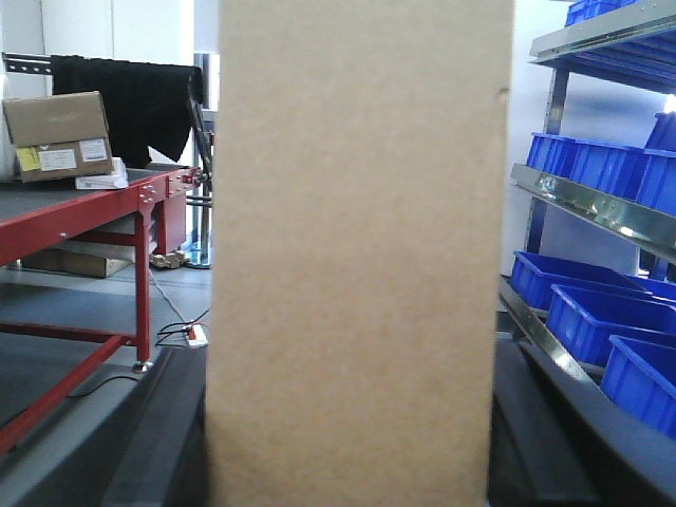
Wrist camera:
<question>Estimate the distance from the camera to the spot at pixel (579,313).</question>
<answer>169.9 cm</answer>
<question>how much behind the spot at pixel (652,458) is the spot at pixel (665,19)</question>
<answer>110.1 cm</answer>
<question>Let me check the distance from the spot at pixel (579,313) to the tan cardboard box at (354,265).</question>
<answer>181.3 cm</answer>
<question>In terms of distance to the camera, which is greater: the spot at pixel (492,220) or the spot at pixel (616,185)?</question>
<answer>the spot at pixel (616,185)</answer>
<question>Find the depth of the spot at pixel (398,134).</question>
<answer>7.9 cm</answer>
